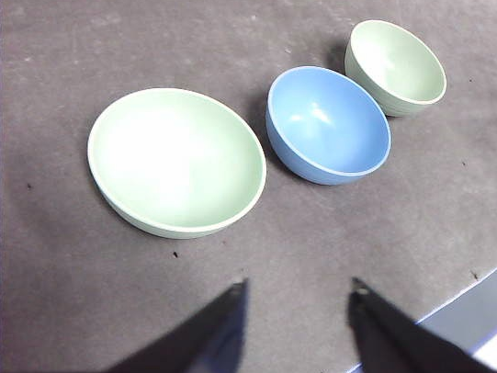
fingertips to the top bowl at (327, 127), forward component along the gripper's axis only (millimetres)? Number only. 366
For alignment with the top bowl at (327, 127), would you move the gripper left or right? right
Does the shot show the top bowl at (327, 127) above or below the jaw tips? above
